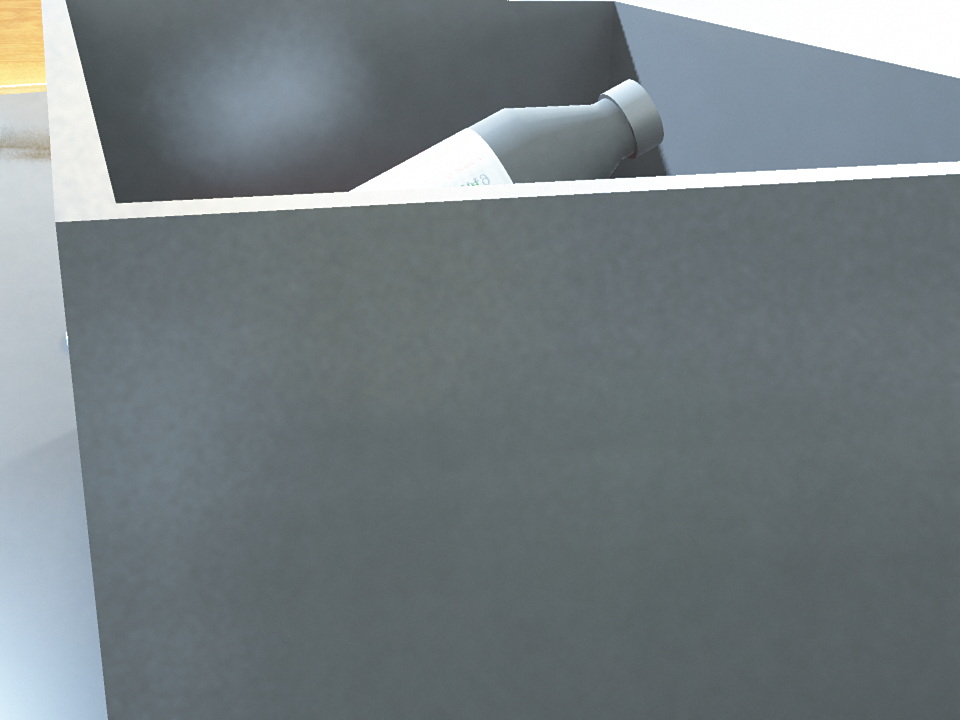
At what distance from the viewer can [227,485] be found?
0.721 feet

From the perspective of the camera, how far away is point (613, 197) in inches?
8.85

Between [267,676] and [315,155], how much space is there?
401 millimetres

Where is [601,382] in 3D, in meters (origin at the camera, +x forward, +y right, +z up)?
(0.240, 0.025, -0.005)

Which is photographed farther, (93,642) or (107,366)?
(93,642)

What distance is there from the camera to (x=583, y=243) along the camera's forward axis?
226 mm

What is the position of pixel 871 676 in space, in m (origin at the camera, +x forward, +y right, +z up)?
(0.302, 0.102, -0.083)

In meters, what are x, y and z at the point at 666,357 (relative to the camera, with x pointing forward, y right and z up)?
(0.243, 0.039, 0.001)

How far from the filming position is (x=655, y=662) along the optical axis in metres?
0.27

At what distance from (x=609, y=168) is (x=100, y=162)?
27.7 centimetres

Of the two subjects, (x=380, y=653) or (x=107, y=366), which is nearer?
(x=107, y=366)

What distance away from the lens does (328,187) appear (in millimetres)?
608

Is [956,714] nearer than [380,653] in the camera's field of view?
No

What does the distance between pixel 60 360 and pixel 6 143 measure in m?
0.65

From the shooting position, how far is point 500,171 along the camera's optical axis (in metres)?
0.45

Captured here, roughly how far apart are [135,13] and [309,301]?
390 mm

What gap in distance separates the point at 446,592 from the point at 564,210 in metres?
0.09

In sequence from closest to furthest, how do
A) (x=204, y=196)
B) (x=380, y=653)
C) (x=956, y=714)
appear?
1. (x=380, y=653)
2. (x=956, y=714)
3. (x=204, y=196)

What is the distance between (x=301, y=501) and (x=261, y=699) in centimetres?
4.6

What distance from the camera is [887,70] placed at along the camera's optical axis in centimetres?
42.5

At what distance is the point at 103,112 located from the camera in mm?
557

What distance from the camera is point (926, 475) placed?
0.925 feet

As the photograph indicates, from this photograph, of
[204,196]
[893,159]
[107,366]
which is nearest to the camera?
[107,366]
